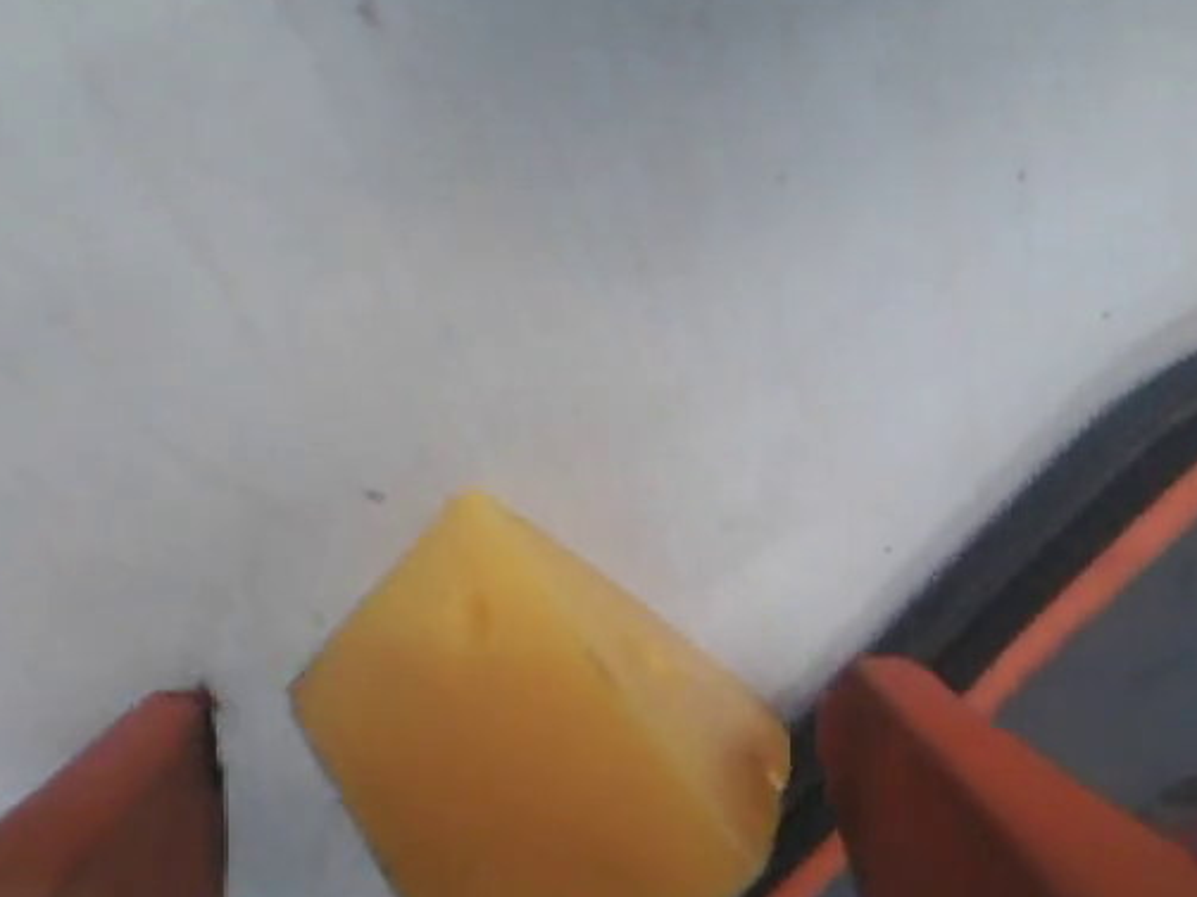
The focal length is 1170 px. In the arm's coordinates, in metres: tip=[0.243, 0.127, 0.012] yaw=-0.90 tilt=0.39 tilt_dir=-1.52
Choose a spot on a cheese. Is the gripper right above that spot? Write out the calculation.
Cheese: at (558, 774)
Where the gripper would land: (544, 778)
Offset right in the image ≈ -0.001 m
Offset up in the image ≈ 0.010 m
Image right, in the arm's axes = (cos(yaw), sin(yaw)) = (cos(-0.90), sin(-0.90)) = (0.622, -0.783)
Image up, in the arm's axes = (-sin(yaw), cos(yaw)) = (0.783, 0.622)
Move = offset right × image right + offset up × image up = -0.001 × (0.622, -0.783) + 0.010 × (0.783, 0.622) = (0.007, 0.007) m
New position = tip + move = (0.243, 0.127) + (0.007, 0.007) = (0.250, 0.134) m
Length of the move = √(0.007² + 0.007²) = 0.010 m
Lined up (within 0.02 m)? 0.010 < 0.02, so yes
